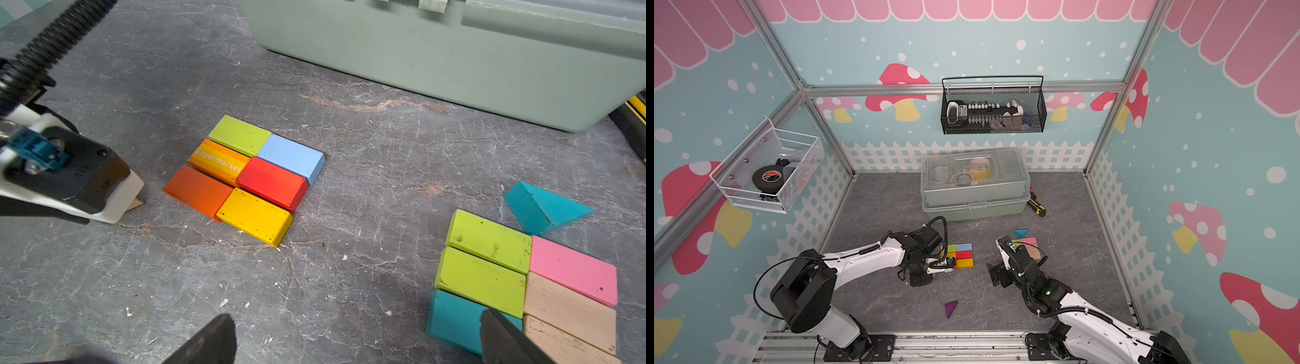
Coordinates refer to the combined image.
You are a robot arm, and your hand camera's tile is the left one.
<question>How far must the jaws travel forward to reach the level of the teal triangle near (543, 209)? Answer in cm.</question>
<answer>11.0</answer>
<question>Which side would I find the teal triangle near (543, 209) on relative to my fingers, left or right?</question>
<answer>right</answer>
